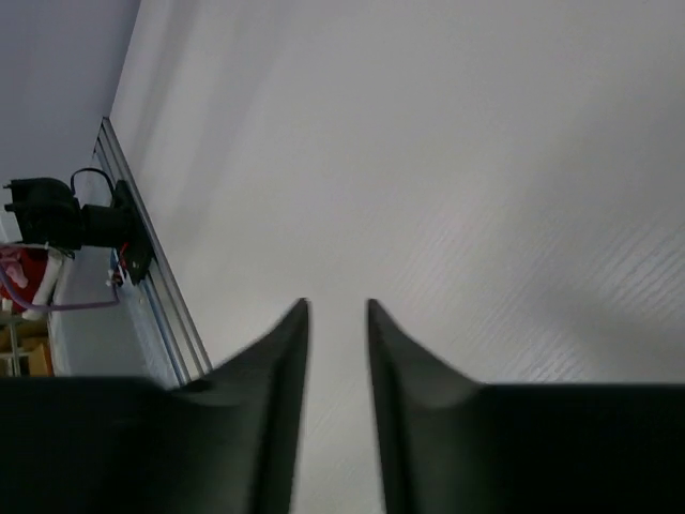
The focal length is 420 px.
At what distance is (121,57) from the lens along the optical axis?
771 mm

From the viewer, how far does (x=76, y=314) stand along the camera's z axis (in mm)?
856

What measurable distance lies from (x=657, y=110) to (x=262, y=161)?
12.11 inches

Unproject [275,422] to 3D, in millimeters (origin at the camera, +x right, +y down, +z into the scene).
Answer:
(-12, 30, 76)

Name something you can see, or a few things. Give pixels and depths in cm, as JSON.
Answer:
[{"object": "rail", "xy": [161, 289], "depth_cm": 55.5}]

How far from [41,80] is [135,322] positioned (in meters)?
0.480

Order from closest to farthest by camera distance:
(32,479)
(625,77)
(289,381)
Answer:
(32,479), (289,381), (625,77)

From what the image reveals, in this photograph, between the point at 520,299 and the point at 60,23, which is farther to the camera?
the point at 60,23

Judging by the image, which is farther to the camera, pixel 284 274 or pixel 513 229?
pixel 284 274

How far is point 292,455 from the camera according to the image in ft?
0.334

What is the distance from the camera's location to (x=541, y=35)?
8.62 inches

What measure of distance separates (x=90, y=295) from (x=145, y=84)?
402 mm

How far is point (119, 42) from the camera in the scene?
29.68 inches

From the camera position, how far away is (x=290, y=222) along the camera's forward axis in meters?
0.364

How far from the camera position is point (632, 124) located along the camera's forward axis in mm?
188

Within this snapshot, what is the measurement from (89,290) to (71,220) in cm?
28.2

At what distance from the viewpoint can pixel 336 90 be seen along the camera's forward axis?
13.05 inches

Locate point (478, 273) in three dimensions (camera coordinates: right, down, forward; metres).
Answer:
(0.076, 0.010, 0.236)
